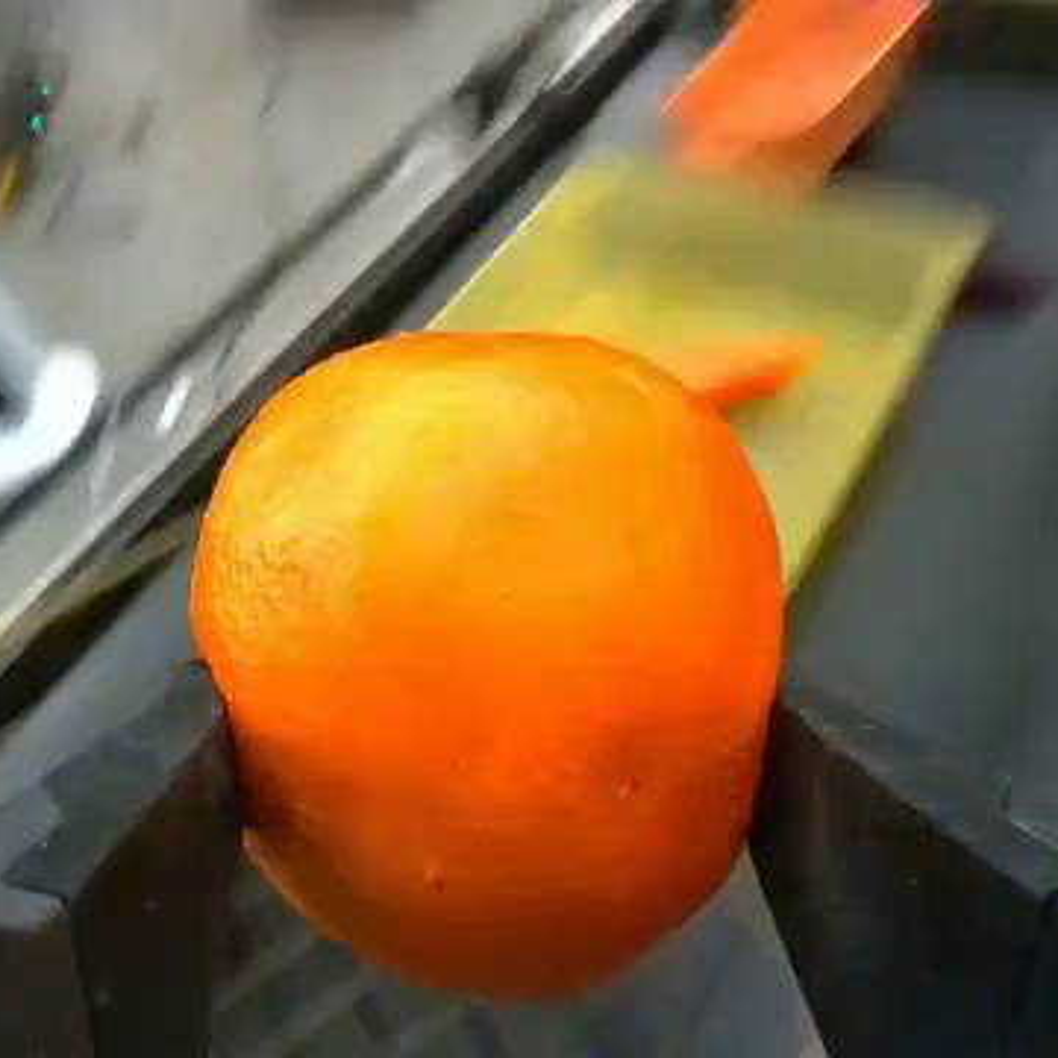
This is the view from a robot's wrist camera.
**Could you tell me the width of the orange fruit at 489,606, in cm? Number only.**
5.6

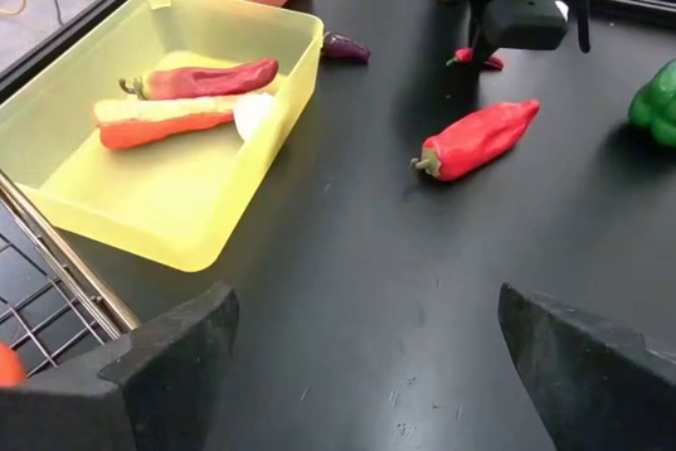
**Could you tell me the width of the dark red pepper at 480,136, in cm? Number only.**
4.3

